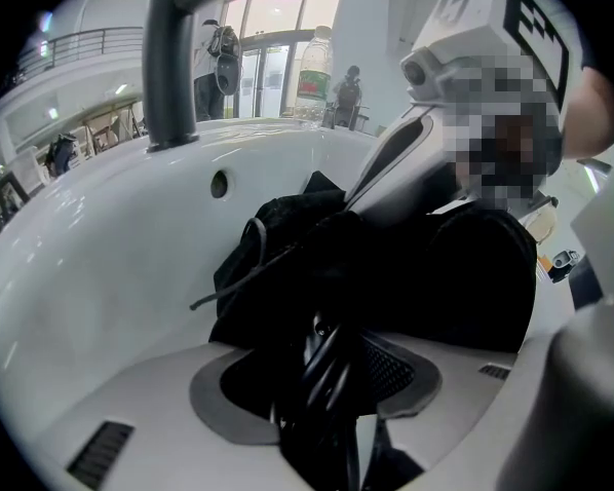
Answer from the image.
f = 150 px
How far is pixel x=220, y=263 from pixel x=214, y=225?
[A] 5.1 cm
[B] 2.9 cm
B

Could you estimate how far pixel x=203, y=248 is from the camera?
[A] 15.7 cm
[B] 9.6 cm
B

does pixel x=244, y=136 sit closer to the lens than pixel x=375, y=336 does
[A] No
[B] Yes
A

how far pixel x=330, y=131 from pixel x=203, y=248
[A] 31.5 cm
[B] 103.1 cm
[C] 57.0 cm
A

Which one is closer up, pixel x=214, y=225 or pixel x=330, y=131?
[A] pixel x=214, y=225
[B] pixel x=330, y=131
A

